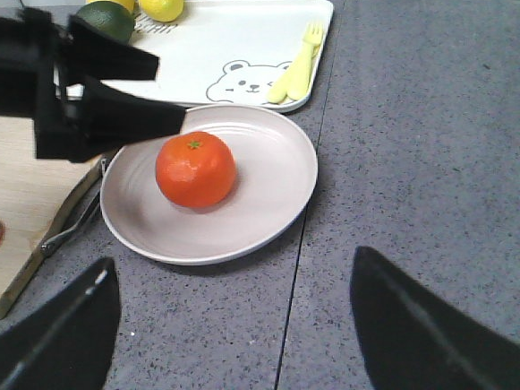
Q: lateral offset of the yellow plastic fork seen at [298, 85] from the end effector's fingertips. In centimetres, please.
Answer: 7.1 centimetres right
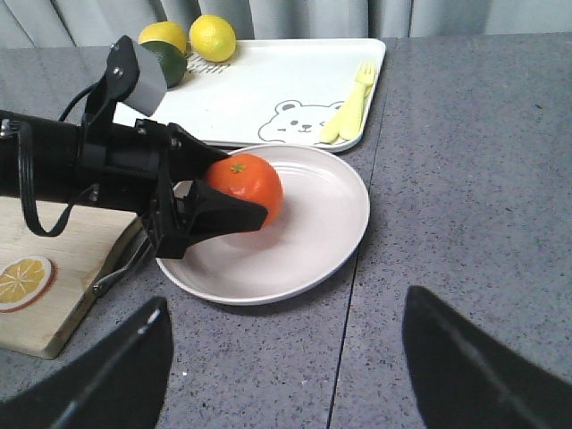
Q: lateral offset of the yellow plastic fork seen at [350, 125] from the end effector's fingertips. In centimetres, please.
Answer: 7.1 centimetres right
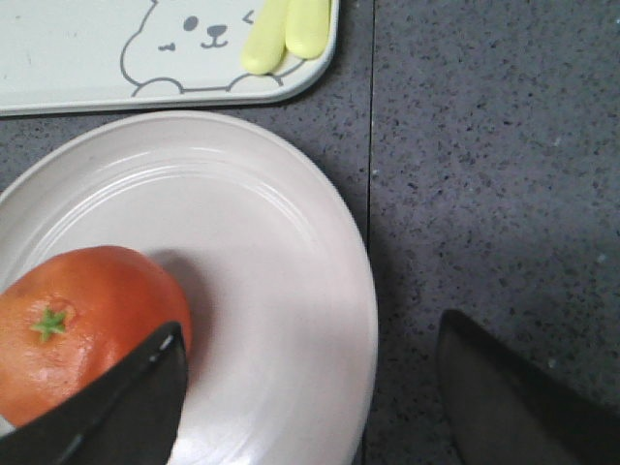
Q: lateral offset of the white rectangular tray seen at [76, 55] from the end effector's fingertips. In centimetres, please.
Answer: 14.1 centimetres left
